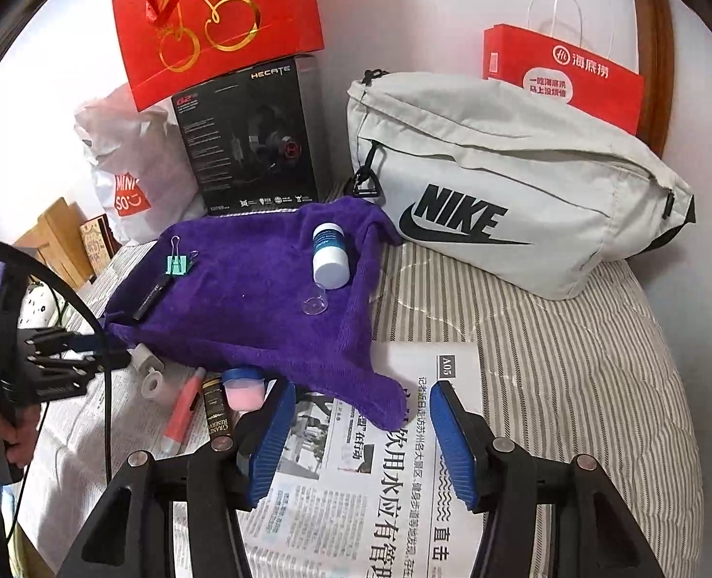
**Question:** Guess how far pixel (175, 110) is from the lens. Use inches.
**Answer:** ~13 inches

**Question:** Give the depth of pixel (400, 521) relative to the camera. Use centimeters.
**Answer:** ~15 centimeters

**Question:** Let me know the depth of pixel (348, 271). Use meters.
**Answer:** ~0.32 meters

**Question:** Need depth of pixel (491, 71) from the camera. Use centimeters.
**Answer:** ~28 centimeters

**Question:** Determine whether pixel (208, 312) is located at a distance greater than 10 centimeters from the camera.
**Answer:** Yes

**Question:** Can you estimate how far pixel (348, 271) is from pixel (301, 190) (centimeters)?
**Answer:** ~19 centimeters

